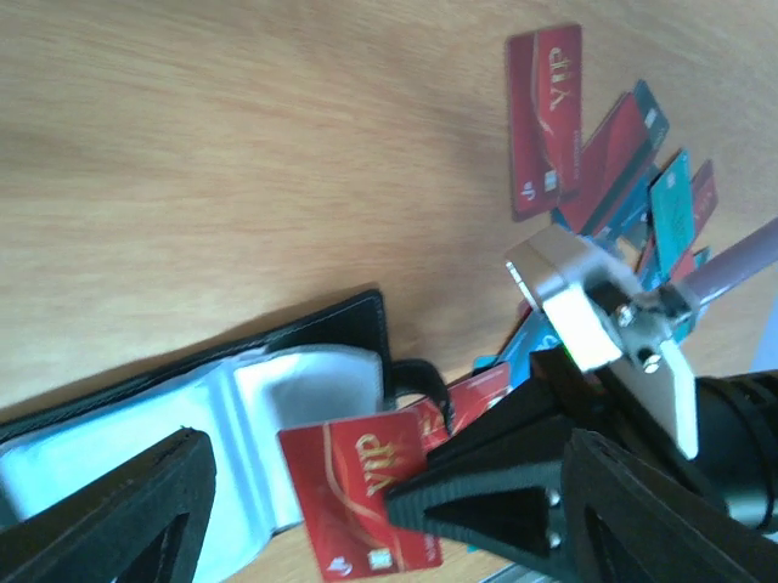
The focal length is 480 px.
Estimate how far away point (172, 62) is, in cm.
14.4
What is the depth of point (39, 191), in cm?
13.5
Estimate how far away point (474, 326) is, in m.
0.264
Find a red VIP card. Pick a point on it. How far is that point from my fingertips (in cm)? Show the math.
Where the fingertips would meet: pixel (388, 456), depth ≈ 9.5 cm
Red VIP card: pixel (543, 57), depth ≈ 23.3 cm
Forward = object depth - fingertip depth = 23.3 - 9.5 = 13.8 cm
Right of the fingertips ≈ 7.8 cm
Down from the fingertips ≈ -14.7 cm
Total distance = sqrt(forward^2 + right^2 + down^2) = sqrt(13.8^2 + 7.8^2 + (-14.7)^2) = 21.6 cm
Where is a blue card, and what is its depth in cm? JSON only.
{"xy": [671, 191], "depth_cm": 34.4}
